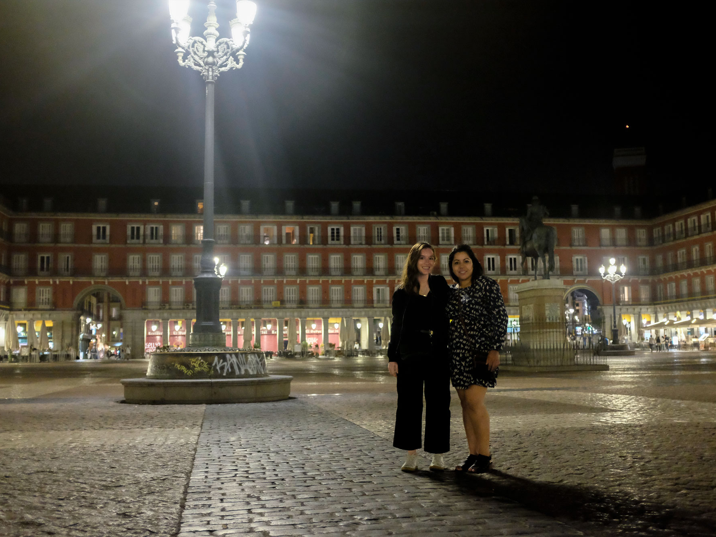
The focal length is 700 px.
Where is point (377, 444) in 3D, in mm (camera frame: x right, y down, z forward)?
(170, 1510, 5960)

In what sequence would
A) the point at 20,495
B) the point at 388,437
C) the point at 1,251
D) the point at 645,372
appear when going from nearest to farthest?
the point at 20,495, the point at 388,437, the point at 645,372, the point at 1,251

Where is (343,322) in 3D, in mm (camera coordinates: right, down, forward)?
(-1005, 3723, 48290)

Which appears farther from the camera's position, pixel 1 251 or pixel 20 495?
pixel 1 251

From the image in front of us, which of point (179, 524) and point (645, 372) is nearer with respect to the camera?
point (179, 524)

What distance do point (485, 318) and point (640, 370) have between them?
16.0 meters

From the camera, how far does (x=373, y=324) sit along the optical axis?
5571 centimetres

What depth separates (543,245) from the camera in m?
18.5

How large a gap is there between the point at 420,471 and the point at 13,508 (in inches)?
97.2

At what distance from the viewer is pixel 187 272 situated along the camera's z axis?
53440mm

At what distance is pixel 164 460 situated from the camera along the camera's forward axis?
17.3ft

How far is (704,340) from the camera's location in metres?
44.9

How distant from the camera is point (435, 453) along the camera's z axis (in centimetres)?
467

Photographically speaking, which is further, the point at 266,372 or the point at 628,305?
the point at 628,305

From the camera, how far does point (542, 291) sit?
1756cm

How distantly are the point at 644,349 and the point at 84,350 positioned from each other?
36711 millimetres

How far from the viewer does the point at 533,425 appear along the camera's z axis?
7.03 metres

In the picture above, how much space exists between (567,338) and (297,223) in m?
38.6

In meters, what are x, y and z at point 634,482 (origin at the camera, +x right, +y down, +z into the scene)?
(1.67, 1.30, 4.20)

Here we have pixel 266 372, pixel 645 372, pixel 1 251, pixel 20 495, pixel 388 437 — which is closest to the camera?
pixel 20 495

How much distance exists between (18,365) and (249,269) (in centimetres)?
2207

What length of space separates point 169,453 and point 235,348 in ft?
19.3

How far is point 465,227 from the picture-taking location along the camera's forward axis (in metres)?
57.6
